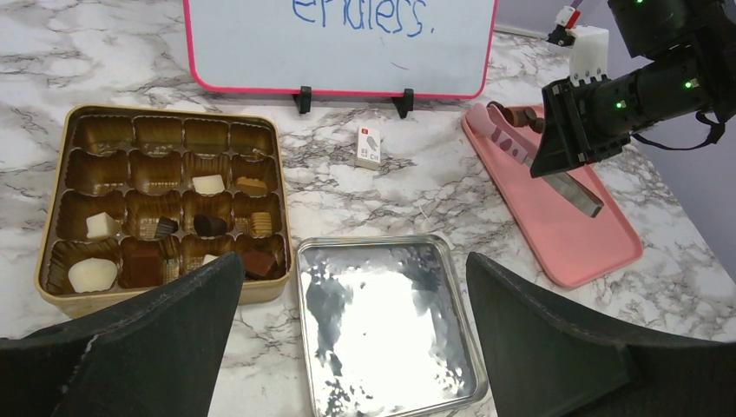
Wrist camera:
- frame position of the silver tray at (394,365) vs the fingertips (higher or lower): Lower.
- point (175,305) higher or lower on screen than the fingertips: Lower.
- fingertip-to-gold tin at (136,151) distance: 28.1 centimetres.
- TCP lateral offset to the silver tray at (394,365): Right: 3.0 centimetres.
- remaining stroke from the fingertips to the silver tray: 4.2 centimetres.
